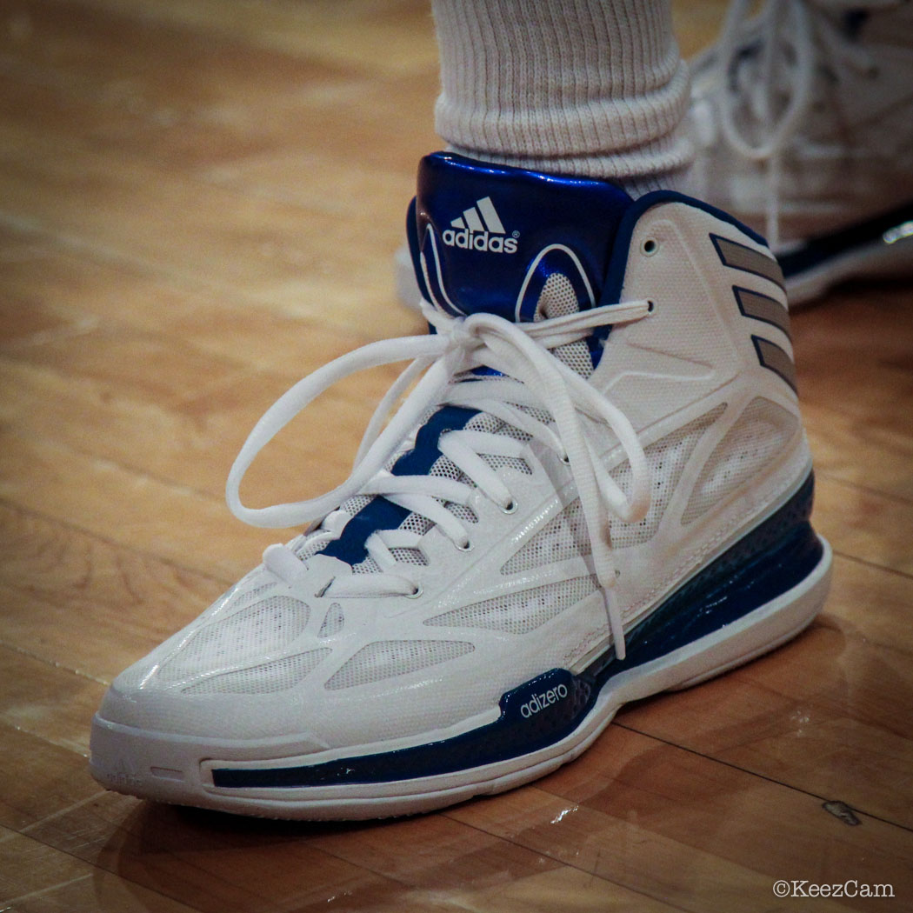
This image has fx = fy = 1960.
Please tell me the depth of the white shoelace at (463, 443) as seen from the camera. Use centimeters. Roughly is fine. Tell me briefly.
The z-distance from the camera to the white shoelace at (463, 443) is 72cm.

